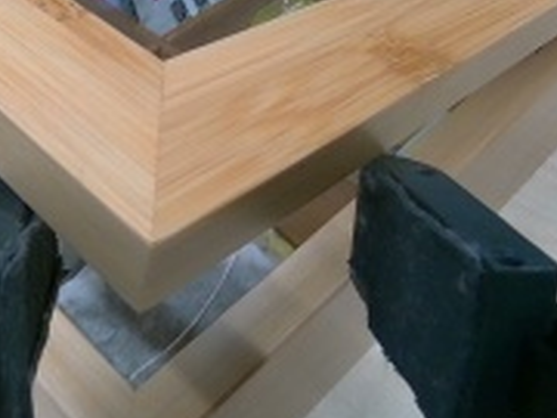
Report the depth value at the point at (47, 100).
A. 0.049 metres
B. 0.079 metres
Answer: B
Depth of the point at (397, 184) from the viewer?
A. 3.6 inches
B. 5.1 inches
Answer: A
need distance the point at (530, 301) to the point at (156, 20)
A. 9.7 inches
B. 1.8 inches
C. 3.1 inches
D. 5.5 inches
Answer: D
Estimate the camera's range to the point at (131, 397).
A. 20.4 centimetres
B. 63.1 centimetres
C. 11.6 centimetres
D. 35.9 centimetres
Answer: C
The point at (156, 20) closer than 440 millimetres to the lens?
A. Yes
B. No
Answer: A
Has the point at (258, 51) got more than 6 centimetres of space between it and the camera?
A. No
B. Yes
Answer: B
